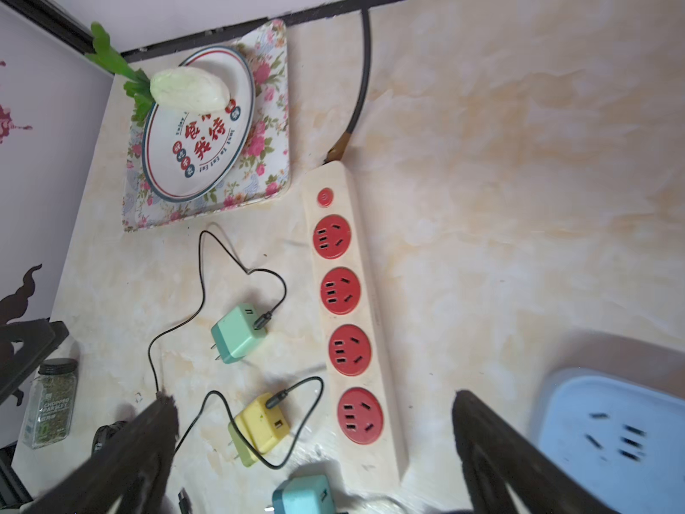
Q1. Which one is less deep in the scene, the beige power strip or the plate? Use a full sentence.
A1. Comparing the beige power strip and the plate, the smaller distance from the camera belongs to the beige power strip.

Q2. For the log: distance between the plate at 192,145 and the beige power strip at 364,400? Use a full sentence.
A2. The vector from the plate at 192,145 to the beige power strip at 364,400 has a length of 36.1cm.

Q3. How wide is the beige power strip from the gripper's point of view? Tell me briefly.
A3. The true width of the beige power strip is 5.0cm.

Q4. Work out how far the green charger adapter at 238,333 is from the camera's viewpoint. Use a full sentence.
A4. The green charger adapter at 238,333 lies at roughly 29.4cm from the camera.

